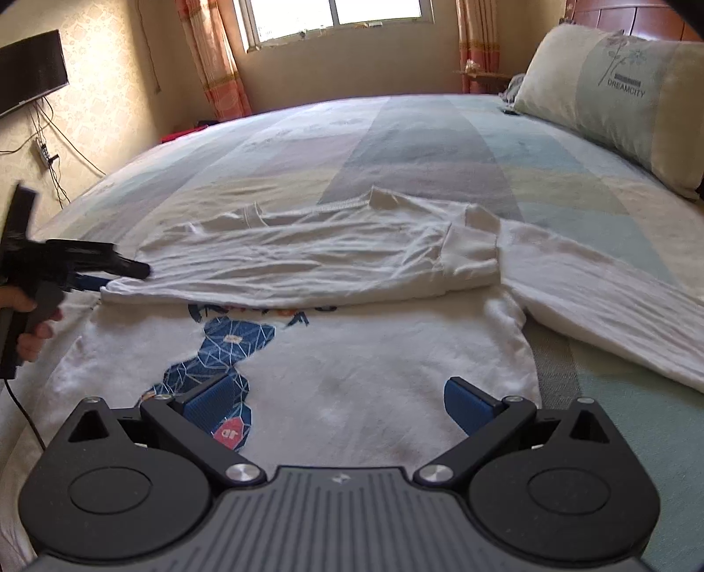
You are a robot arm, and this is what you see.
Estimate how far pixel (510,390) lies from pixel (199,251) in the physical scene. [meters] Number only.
0.339
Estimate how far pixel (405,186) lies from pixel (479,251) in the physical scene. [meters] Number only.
0.176
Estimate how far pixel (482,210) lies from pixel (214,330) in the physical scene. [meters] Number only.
0.274
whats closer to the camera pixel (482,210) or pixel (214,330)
pixel (214,330)
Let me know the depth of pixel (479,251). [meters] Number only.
0.250
